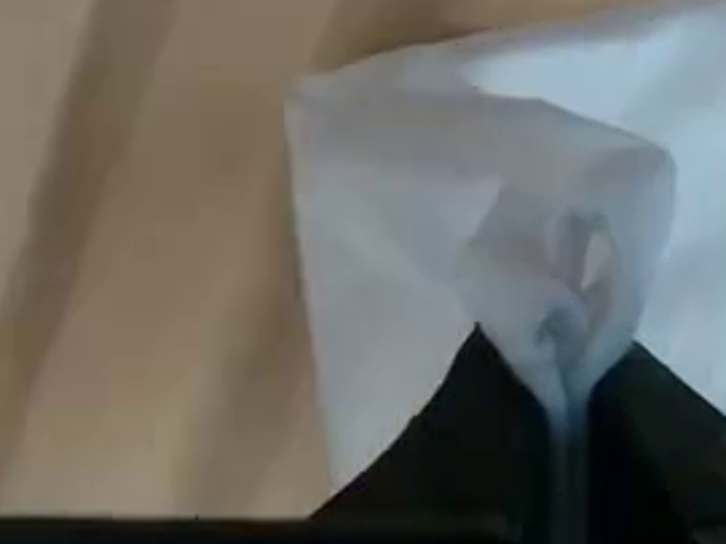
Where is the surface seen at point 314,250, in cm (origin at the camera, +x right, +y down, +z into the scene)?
(-0.9, -0.4, 16.8)

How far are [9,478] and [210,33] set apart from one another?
3.95 inches

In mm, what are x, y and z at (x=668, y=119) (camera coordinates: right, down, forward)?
(59, -29, 160)

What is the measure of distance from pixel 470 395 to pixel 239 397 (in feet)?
0.360

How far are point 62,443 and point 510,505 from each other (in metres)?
0.146

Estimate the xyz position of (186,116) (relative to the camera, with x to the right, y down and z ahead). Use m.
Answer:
(-0.034, -0.030, 0.171)

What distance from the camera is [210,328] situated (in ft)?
0.594

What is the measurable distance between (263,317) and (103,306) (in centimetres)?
3.2

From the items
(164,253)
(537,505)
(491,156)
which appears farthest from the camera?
(164,253)

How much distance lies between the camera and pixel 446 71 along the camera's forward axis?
16.1 cm

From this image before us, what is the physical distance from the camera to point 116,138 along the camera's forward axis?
172 mm

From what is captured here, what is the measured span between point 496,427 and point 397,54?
10.7 cm

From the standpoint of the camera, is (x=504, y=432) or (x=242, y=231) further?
(x=242, y=231)

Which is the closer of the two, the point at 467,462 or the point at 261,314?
the point at 467,462

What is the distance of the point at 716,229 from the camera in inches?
6.58

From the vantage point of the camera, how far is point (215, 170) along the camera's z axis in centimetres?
17.3

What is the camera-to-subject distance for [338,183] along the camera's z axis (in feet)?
0.519

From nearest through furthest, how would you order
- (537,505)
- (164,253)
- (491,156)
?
(537,505) → (491,156) → (164,253)

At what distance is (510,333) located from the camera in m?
0.093

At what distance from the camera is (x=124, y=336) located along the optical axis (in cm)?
18.2

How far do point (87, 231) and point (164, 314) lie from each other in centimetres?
2.2

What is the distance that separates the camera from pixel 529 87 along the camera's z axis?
16.1 cm

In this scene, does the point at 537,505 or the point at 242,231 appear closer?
the point at 537,505
